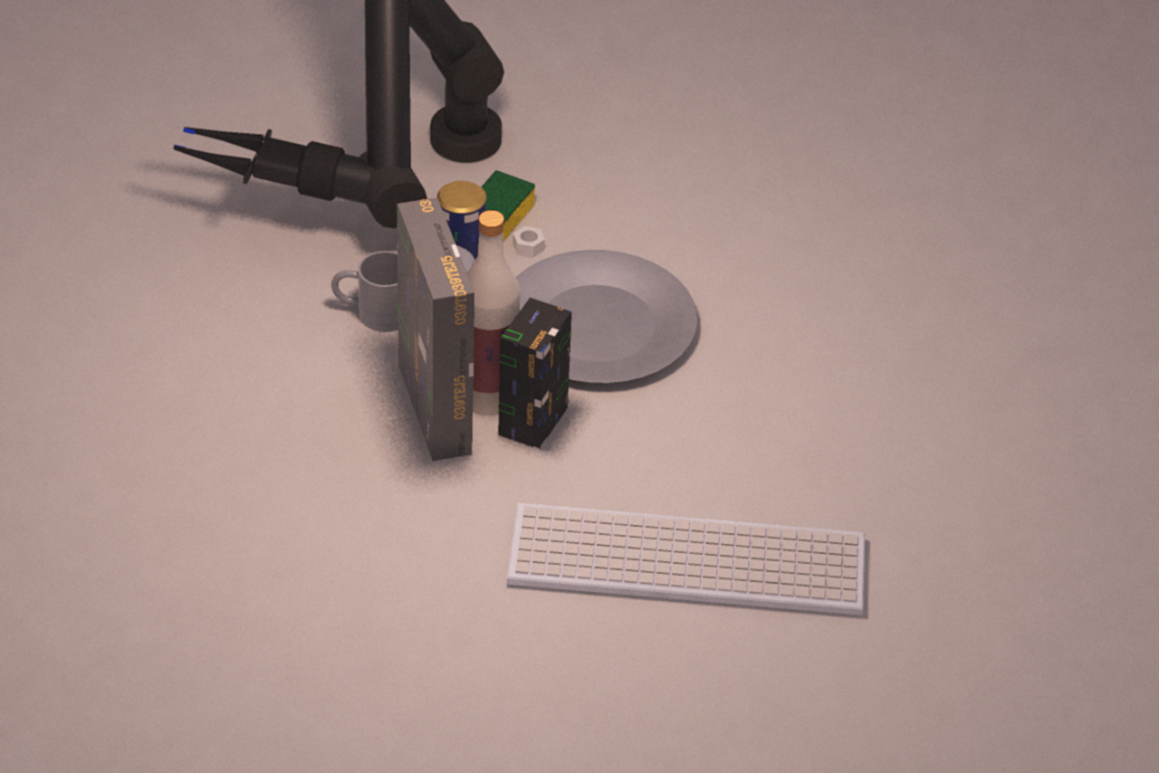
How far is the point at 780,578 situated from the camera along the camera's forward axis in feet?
12.244

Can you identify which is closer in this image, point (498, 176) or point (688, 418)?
point (688, 418)

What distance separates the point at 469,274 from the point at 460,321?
11.2 centimetres

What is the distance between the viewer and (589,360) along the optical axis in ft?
13.182

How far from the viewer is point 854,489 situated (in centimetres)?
386.8

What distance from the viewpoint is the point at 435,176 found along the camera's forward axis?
4288mm

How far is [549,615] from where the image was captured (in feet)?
12.121

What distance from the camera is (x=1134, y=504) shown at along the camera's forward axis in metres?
3.865

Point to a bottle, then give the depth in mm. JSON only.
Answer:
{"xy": [491, 310], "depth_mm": 3817}

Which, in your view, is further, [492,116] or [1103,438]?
[492,116]

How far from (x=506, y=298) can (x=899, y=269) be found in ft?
2.107

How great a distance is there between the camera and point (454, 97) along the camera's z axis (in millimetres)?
4260

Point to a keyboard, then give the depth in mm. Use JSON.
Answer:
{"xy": [687, 558], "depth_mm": 3751}

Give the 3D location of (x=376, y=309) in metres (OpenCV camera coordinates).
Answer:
(-0.268, -0.102, 4.024)

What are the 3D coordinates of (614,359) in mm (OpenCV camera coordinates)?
(46, -35, 4021)

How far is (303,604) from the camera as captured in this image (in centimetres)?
369.4

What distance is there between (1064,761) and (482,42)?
133.1 cm

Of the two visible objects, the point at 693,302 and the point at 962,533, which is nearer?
the point at 962,533

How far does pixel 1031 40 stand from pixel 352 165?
111.4 centimetres
